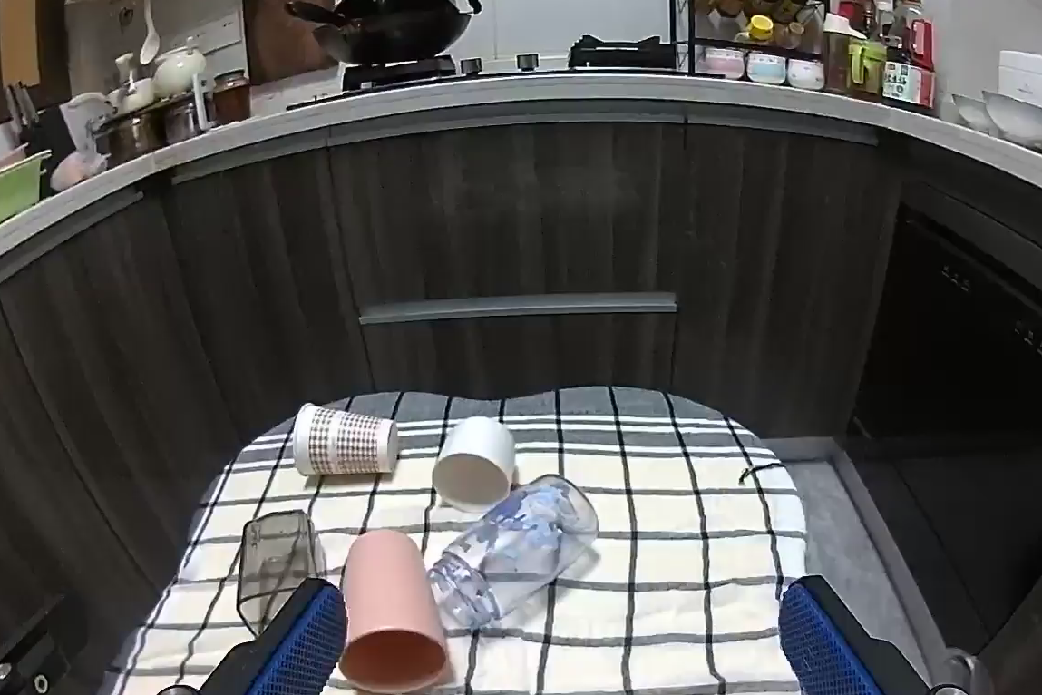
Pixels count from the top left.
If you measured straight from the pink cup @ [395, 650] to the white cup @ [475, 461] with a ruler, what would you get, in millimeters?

169 millimeters.

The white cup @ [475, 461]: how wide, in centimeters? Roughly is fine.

6 centimeters.

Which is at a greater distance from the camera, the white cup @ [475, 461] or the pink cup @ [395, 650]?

The white cup.

